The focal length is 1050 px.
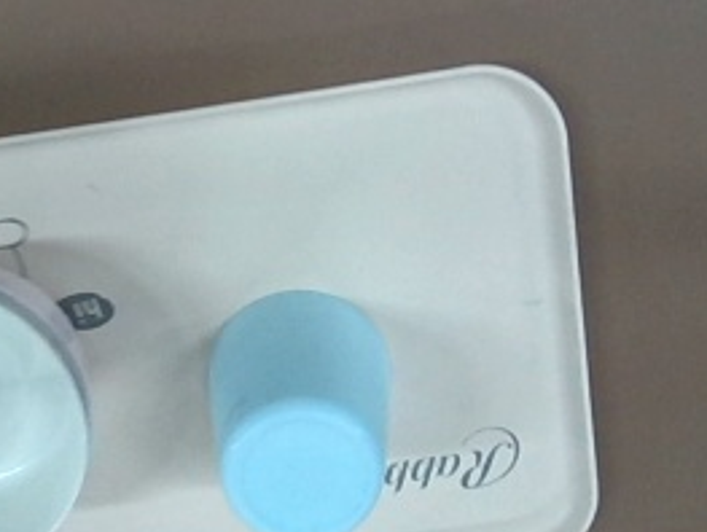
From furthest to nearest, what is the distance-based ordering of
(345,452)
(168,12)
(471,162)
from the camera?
(471,162), (168,12), (345,452)

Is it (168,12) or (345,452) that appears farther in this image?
(168,12)

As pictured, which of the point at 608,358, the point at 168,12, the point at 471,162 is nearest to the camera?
the point at 168,12

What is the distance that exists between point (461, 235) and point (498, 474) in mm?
109

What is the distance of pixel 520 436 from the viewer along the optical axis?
0.454 metres

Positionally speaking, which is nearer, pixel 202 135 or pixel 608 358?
pixel 202 135

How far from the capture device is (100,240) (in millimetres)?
414

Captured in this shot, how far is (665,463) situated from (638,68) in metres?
0.172

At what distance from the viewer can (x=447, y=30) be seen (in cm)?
39.8

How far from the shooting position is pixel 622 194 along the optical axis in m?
0.425

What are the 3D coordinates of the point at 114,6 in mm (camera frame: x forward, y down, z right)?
(385, -99, -91)

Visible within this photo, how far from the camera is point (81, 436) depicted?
1.239 feet

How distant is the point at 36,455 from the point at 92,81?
153 millimetres

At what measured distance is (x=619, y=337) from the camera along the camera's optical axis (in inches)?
17.52

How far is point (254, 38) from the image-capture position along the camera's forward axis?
0.393 meters

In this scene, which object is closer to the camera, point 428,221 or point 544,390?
point 428,221

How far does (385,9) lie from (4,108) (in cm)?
15.3

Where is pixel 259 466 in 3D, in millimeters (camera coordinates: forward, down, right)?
(357, 67, -32)

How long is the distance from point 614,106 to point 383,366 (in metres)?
0.137

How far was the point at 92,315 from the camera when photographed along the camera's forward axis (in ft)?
1.392

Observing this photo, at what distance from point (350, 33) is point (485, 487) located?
20.3 cm

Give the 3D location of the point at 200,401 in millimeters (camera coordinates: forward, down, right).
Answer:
(440, 56, -65)

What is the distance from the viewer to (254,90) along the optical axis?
1.312 feet
